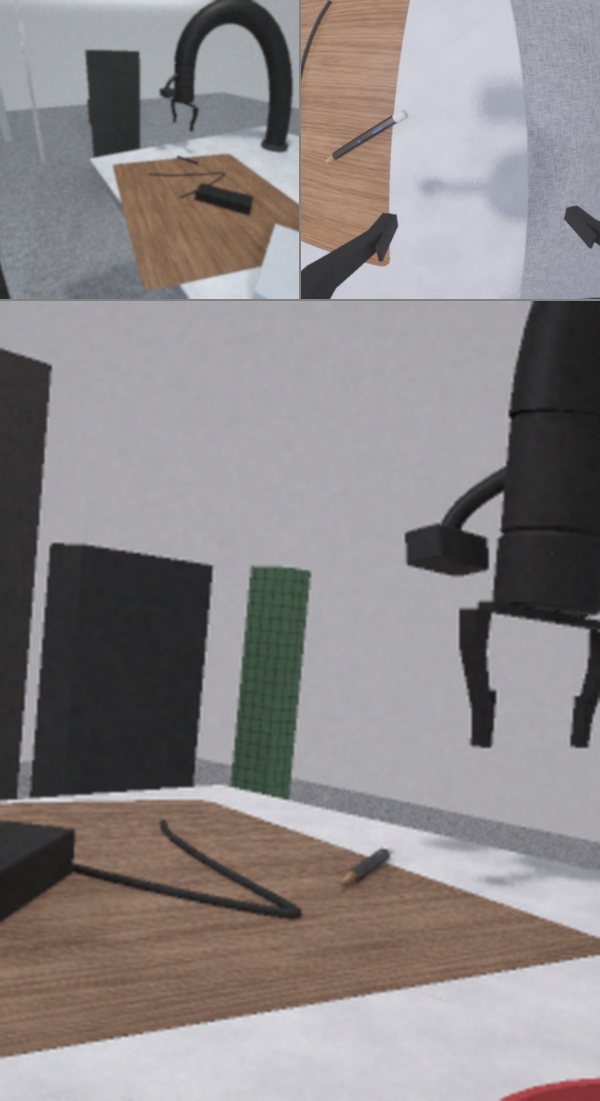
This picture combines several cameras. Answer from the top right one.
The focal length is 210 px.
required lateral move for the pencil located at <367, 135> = left
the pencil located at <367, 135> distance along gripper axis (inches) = 2.9
